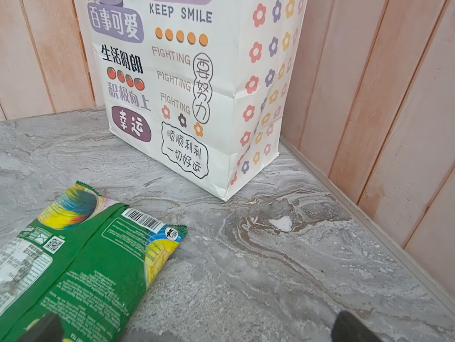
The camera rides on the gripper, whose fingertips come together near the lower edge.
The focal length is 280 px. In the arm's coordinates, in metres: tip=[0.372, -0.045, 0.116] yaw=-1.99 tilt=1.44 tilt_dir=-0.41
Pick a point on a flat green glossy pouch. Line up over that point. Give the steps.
Flat green glossy pouch: pixel (74, 290)
Going straight down, the gripper lands: below the image
Gap right in the image ≈ -0.091 m
Gap up in the image ≈ 0.066 m
Image right, in the arm's axes = (cos(yaw), sin(yaw)) = (cos(-1.99), sin(-1.99)) = (-0.407, -0.913)
Image up, in the arm's axes = (-sin(yaw), cos(yaw)) = (0.913, -0.407)
Move = gap right · image right + gap up · image up = -0.091 · (-0.407, -0.913) + 0.066 · (0.913, -0.407) = (0.097, 0.056) m
New position = tip + move = (0.372, -0.045) + (0.097, 0.056) = (0.469, 0.011) m
Distance to move = √(0.097² + 0.056²) = 0.112 m
Already lined up (within 0.02 m)? 0.112 ≥ 0.02, so no
